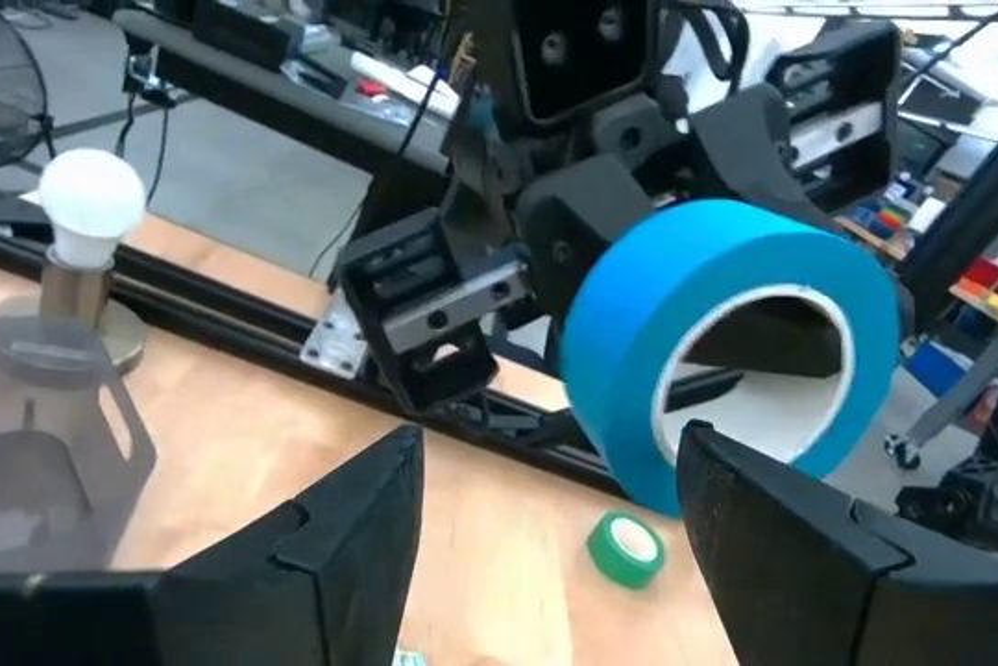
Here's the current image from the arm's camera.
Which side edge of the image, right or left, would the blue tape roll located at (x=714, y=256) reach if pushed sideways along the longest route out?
Left.
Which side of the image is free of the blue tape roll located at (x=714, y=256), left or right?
Left.
